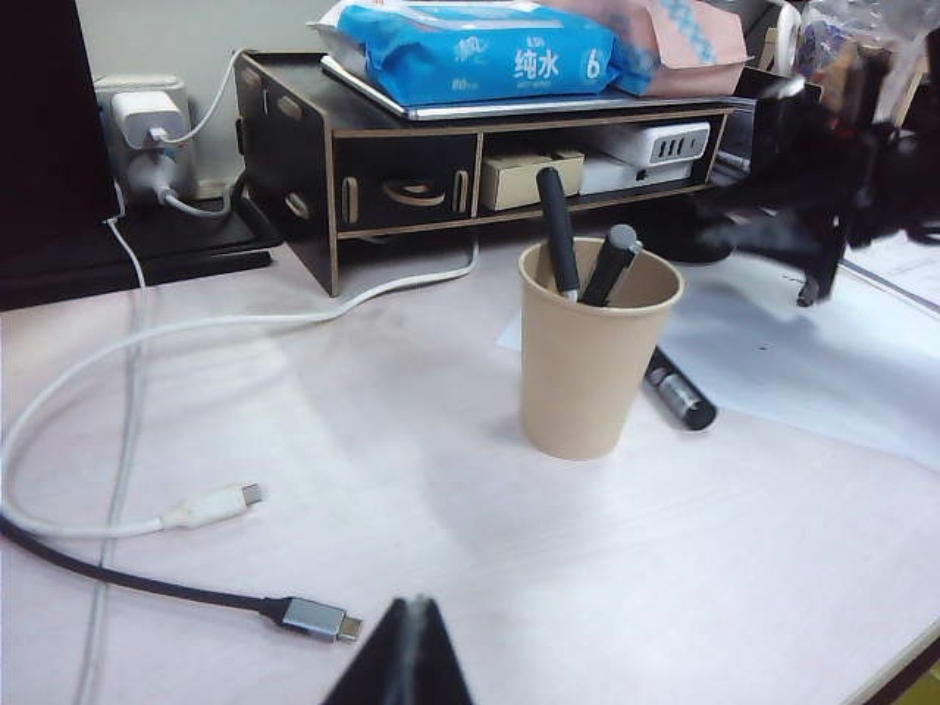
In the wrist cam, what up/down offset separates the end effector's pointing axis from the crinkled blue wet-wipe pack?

up by 4.3 cm

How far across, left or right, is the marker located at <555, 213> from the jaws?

right by 4.2 cm

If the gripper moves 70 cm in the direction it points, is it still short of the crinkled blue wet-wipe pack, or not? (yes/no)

no

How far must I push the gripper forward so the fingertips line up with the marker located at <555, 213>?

24.5 cm

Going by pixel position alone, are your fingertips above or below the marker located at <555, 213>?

below

